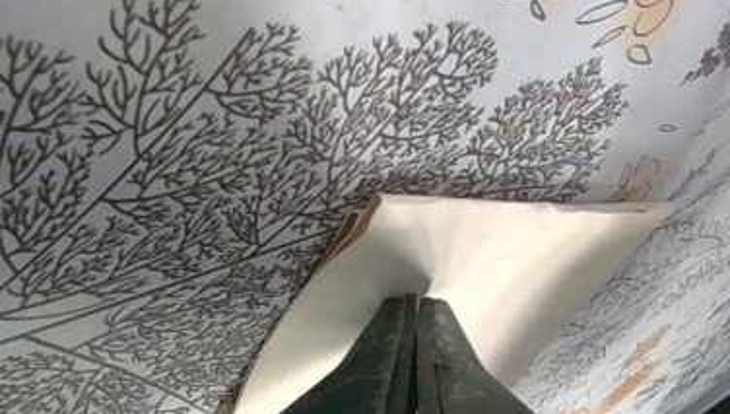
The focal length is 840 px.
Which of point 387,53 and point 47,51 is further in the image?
point 387,53

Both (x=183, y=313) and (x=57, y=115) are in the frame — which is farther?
(x=183, y=313)

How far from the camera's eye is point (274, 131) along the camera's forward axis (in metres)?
0.099

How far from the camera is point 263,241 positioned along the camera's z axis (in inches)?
4.46

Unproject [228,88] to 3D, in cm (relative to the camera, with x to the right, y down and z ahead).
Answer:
(-1.4, -1.3, 9.0)

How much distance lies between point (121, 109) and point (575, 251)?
4.58 inches

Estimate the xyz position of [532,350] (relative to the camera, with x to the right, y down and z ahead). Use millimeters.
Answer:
(44, 37, 216)

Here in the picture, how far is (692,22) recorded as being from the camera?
13.8 centimetres

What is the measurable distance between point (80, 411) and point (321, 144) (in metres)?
0.050

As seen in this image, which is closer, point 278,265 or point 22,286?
point 22,286

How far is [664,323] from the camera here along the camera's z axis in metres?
0.285

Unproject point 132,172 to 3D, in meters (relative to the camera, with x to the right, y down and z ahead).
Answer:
(-0.025, -0.004, 0.091)

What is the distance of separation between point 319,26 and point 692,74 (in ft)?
0.299

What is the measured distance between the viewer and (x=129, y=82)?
0.269 feet

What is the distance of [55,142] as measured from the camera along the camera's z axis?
82 mm

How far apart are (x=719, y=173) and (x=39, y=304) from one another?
0.165 meters

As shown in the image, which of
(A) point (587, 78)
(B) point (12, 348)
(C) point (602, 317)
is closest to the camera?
(B) point (12, 348)

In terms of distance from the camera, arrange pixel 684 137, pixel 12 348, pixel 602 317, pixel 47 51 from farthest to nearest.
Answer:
pixel 602 317
pixel 684 137
pixel 12 348
pixel 47 51

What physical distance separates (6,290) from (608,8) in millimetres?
88

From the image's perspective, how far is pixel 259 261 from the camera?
116mm

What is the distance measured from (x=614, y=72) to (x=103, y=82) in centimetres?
8.7

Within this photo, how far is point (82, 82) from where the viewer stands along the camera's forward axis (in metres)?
0.079

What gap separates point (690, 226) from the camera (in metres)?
0.220
